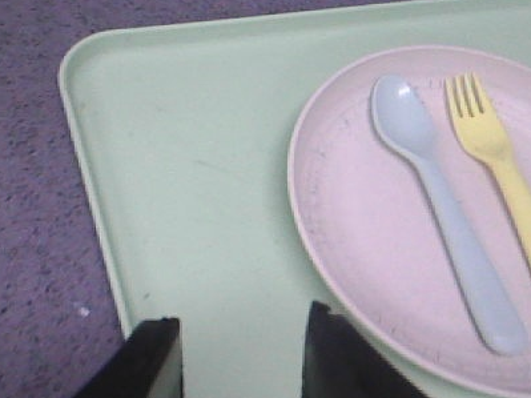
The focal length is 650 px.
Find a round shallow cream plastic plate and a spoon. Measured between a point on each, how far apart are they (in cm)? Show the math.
Round shallow cream plastic plate: at (363, 217), depth: about 32.3 cm
Spoon: at (405, 127), depth: about 34.9 cm
Gap in the image plane: about 5.5 cm
Depth gap = 34.9 - 32.3 = 2.6 cm
Total distance = sqrt(gap in the image plane^2 + depth gap^2) = sqrt(5.5^2 + 2.6^2) = 6.1 cm
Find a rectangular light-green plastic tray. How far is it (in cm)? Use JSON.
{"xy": [182, 111], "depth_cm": 34.2}
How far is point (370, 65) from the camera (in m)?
0.351
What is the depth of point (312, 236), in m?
0.292
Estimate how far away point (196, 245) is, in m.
0.304
